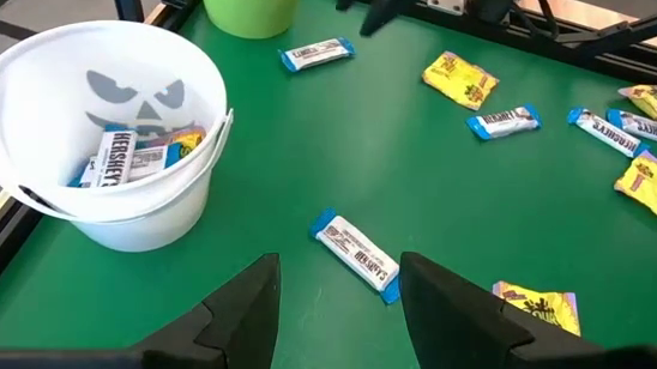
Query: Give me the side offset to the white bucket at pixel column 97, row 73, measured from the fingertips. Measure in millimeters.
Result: Left 173 mm
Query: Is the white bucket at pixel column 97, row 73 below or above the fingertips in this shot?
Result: Above
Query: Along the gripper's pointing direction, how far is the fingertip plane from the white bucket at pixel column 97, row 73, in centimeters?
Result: Approx. 21.3 cm
